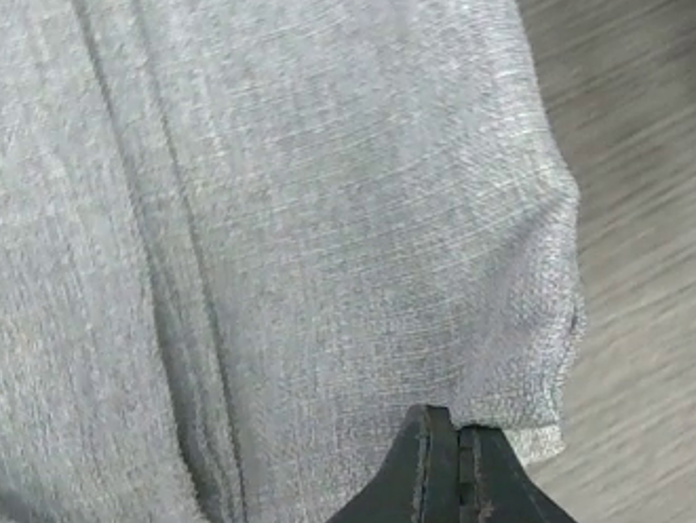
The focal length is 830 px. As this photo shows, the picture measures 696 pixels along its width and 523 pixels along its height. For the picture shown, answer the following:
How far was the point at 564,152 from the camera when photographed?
19.1 cm

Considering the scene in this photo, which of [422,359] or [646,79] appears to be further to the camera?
[646,79]

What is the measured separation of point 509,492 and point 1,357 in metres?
0.113

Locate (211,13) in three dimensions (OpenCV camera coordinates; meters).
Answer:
(-0.027, -0.051, 0.182)

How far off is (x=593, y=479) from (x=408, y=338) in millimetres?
58

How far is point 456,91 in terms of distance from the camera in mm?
170

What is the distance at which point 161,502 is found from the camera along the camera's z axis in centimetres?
17.1

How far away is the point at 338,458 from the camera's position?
0.174 metres

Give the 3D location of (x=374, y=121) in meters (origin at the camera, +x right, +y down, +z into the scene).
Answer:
(0.006, -0.029, 0.176)

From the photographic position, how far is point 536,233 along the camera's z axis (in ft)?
0.529

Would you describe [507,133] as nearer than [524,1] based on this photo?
Yes

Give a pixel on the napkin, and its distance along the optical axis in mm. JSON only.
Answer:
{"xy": [176, 142], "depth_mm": 181}

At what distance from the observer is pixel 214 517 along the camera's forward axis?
0.175 metres

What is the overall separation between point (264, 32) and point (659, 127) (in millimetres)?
93

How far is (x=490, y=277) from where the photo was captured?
0.548 ft

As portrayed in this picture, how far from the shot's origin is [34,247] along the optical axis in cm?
17.4

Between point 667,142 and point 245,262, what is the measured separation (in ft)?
0.335
